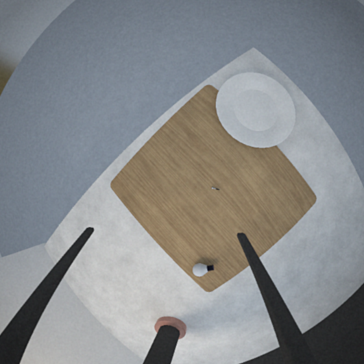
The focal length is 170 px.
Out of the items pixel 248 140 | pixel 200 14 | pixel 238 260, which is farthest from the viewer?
pixel 200 14

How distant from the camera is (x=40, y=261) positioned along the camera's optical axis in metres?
0.41

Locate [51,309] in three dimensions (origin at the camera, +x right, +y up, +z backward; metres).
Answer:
(-0.400, -0.395, -0.324)

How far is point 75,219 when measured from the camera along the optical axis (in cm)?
42.3

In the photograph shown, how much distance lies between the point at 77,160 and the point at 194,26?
69.09 inches

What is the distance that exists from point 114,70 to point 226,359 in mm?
2149

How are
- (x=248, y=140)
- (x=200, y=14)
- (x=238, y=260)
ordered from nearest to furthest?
(x=248, y=140), (x=238, y=260), (x=200, y=14)

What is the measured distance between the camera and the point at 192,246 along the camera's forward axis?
356 millimetres

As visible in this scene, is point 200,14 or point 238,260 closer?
point 238,260

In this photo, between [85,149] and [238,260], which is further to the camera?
[85,149]

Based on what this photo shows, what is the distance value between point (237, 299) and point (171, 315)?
182 mm

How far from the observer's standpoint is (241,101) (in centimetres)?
32.6

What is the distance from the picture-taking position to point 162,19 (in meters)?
1.29

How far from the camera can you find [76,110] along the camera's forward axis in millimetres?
1495

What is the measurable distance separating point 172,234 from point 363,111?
2014 millimetres

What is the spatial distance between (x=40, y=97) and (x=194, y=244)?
2.71 meters

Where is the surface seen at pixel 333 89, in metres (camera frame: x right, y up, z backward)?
(1.377, 0.839, -0.994)

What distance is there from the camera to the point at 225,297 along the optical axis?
34.5cm

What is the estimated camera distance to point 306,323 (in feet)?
0.97

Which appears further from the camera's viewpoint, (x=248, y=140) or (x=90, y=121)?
(x=90, y=121)

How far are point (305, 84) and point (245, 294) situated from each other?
1.60 meters

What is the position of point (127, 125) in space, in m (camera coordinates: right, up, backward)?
(-0.462, 0.475, -1.371)

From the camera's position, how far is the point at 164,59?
51.08 inches
